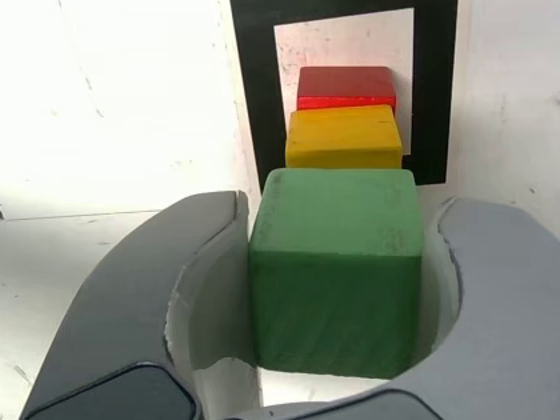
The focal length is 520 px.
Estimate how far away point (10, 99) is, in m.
0.271
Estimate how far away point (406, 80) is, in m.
0.243
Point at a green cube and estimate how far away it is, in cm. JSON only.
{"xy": [326, 266], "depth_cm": 11.0}
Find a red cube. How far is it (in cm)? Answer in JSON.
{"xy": [323, 86], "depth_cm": 22.2}
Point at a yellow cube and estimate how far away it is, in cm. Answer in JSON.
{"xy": [335, 138], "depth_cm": 19.0}
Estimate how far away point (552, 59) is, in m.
0.230
